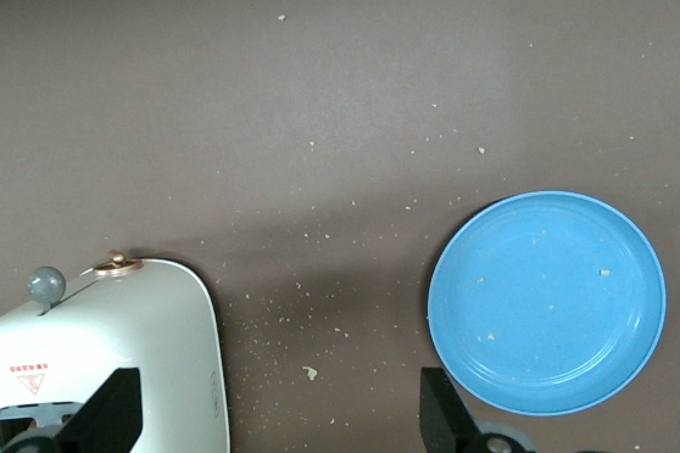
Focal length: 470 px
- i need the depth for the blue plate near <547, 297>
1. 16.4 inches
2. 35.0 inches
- 1
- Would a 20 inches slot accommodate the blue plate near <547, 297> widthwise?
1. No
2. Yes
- 2
